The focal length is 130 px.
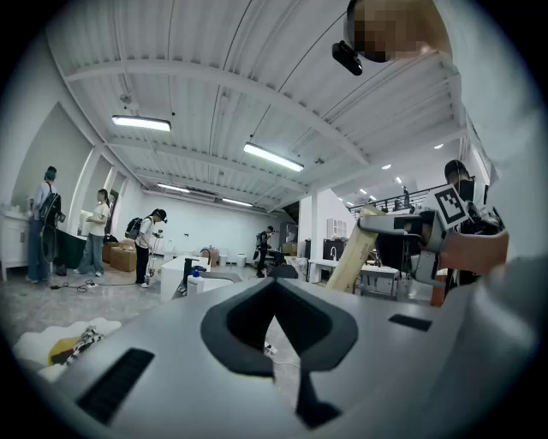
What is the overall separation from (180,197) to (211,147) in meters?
2.945

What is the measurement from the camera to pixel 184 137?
205.3 cm

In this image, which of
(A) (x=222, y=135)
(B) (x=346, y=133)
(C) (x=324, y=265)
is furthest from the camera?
(C) (x=324, y=265)

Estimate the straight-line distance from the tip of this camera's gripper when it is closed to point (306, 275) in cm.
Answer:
351.1

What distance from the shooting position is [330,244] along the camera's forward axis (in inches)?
119.90

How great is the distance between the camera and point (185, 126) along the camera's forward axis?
177.9 centimetres

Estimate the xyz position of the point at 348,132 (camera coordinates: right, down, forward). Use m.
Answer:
(1.249, -1.409, 1.754)

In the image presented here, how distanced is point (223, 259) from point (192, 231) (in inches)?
64.13

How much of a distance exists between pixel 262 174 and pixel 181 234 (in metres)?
3.745

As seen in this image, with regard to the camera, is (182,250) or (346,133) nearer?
(346,133)

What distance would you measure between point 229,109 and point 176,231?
4.499 meters

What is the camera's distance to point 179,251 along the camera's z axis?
4.096 m

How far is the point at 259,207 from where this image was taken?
526.1 cm

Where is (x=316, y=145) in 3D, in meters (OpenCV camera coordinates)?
(0.796, -1.345, 2.183)

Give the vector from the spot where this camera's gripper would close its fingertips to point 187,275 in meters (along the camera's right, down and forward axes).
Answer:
(-0.580, 0.338, 0.615)

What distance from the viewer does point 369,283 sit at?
86.92 inches

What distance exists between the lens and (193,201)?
14.644ft

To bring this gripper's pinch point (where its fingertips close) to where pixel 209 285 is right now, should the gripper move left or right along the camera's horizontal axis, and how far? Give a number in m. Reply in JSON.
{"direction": "left", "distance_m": 0.496}

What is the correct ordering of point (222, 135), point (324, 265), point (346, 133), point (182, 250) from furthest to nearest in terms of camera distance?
point (182, 250) > point (324, 265) > point (222, 135) > point (346, 133)

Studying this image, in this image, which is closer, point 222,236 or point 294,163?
point 294,163

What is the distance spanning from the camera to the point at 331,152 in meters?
2.290

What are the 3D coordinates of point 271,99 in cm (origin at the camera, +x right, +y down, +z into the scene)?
(-2.5, -140.6, 123.9)

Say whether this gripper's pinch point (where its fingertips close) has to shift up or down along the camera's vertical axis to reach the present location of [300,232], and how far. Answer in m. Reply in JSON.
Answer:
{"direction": "down", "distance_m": 0.463}

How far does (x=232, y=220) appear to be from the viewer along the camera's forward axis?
509.2 centimetres

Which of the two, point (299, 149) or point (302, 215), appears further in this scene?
point (302, 215)

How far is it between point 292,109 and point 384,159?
6.485 feet

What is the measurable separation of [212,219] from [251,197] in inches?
68.14
